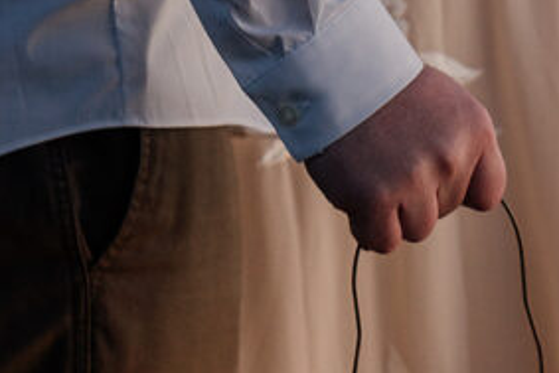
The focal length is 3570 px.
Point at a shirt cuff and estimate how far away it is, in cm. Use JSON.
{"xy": [336, 75], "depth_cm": 192.7}
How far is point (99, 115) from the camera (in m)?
2.00
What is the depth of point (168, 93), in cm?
201.3
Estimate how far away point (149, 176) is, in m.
2.02
